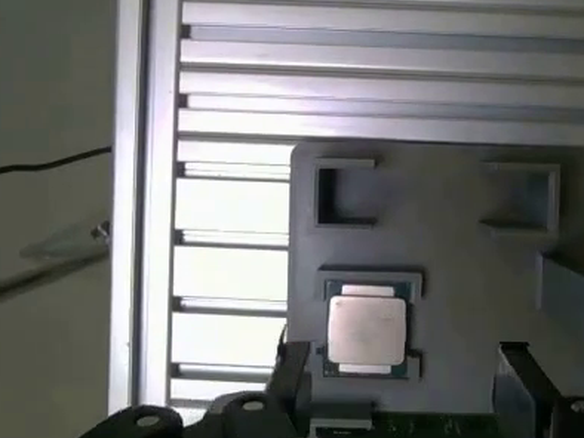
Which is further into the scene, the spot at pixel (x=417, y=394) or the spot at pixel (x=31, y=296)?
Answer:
spot at pixel (x=31, y=296)
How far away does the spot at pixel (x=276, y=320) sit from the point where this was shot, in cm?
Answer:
35.0
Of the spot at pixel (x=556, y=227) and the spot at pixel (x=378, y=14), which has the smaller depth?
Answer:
spot at pixel (x=556, y=227)
